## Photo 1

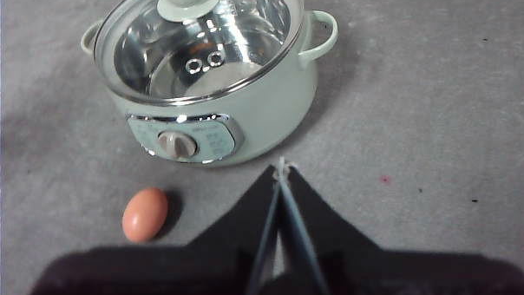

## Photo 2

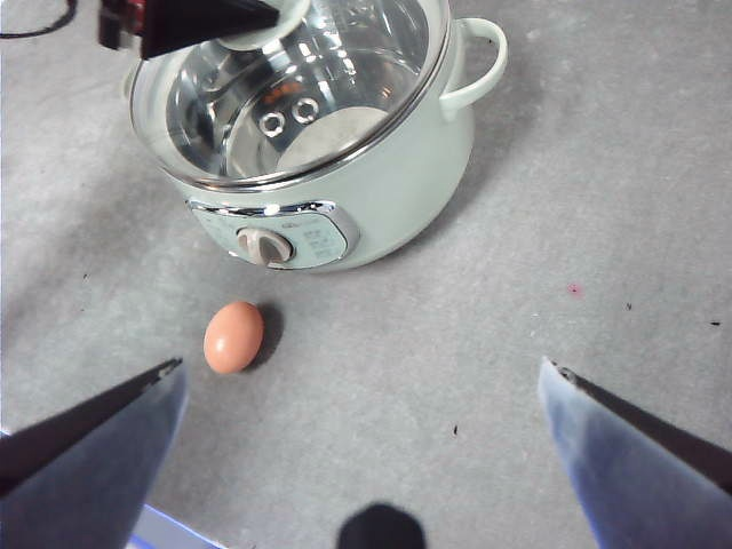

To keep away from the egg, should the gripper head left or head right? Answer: Right.
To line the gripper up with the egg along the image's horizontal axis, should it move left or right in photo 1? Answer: Left.
